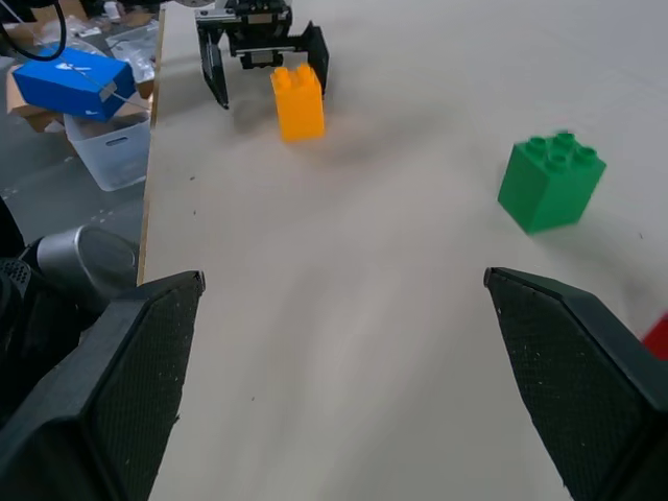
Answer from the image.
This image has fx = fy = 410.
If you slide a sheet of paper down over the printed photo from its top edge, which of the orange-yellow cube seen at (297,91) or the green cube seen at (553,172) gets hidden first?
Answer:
The orange-yellow cube.
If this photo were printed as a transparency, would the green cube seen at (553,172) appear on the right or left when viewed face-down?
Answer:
Left.
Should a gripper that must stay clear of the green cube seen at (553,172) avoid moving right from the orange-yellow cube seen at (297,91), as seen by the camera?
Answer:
Yes.
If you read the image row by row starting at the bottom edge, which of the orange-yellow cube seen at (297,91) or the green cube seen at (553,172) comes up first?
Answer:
The green cube.
